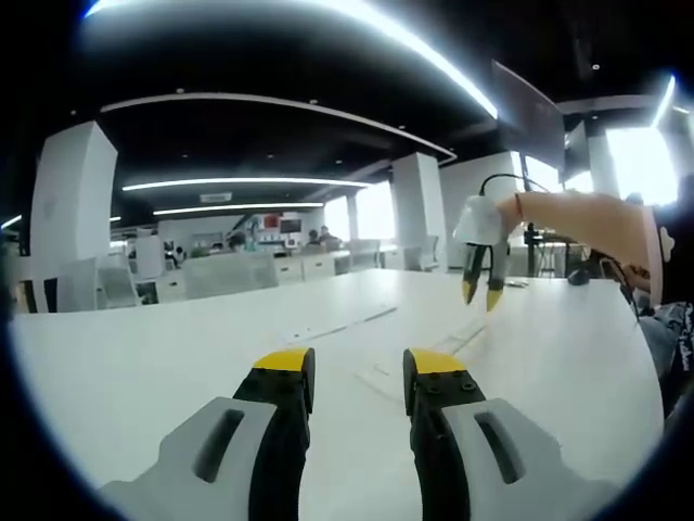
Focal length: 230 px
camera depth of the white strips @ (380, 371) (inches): 11.4
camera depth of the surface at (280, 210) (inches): 206.1
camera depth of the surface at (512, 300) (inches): 19.1
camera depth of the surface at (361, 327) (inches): 18.5
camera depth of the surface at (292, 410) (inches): 2.5
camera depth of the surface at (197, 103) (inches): 69.8
